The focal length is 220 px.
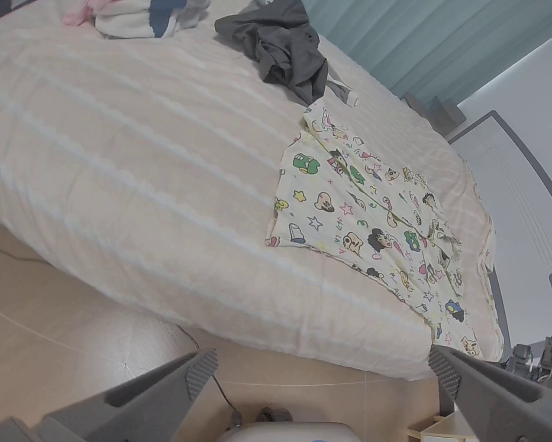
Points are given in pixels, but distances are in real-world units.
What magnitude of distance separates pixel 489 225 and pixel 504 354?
0.53m

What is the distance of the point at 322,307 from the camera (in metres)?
0.30

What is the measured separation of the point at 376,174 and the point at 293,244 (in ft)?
1.07

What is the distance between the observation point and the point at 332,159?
0.43 metres

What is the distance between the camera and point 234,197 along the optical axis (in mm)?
308

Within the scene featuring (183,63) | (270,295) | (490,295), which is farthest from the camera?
(490,295)

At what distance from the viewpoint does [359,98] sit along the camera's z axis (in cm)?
78.8

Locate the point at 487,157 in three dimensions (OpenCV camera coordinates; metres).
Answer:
(1.227, -0.416, 0.948)

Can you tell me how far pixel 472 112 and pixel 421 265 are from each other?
163.3 centimetres

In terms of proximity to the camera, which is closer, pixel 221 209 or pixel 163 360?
pixel 221 209

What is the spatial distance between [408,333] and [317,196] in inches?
12.10

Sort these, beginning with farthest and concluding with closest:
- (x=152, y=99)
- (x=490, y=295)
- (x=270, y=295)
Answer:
(x=490, y=295) → (x=152, y=99) → (x=270, y=295)

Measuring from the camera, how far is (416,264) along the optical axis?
16.41 inches

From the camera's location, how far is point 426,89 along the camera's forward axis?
137.9 centimetres

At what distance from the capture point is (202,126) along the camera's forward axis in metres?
0.34

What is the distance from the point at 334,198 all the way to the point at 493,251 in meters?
0.92

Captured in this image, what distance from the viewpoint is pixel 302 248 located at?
0.32 meters

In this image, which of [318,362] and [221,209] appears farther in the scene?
[318,362]

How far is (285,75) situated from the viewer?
49.7cm

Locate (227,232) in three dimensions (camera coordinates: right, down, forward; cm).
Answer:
(-6.0, 1.4, 28.1)

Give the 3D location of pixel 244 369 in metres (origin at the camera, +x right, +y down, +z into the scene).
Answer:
(-0.107, 0.423, 0.577)

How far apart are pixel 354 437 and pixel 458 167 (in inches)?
43.50

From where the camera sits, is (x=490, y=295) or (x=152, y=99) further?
(x=490, y=295)
